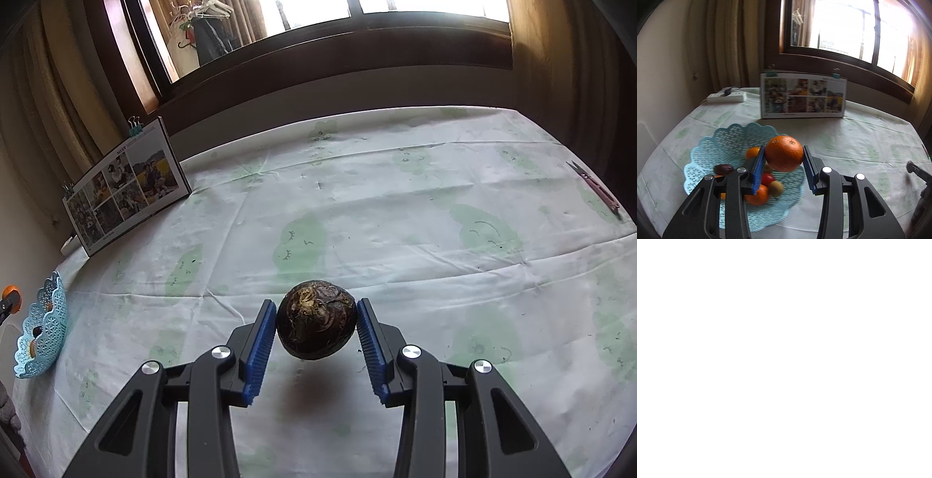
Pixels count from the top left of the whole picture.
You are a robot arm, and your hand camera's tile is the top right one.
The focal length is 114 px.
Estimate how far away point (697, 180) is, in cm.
14.3
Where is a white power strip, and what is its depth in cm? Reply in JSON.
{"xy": [726, 97], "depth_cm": 42.7}
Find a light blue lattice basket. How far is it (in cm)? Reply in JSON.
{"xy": [725, 141], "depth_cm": 23.1}
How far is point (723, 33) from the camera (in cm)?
48.6
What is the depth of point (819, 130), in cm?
32.2
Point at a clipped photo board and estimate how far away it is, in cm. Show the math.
Location: (803, 97)
Opposite edges: (803, 73), (804, 117)
Apparent span = √((804 − 803)² + (117 − 73)²) = 44 px
True span ≈ 14.0 cm
Distance from the camera = focal length × true span ÷ apparent span = 114 × 14.0 ÷ 44 = 36.3 cm
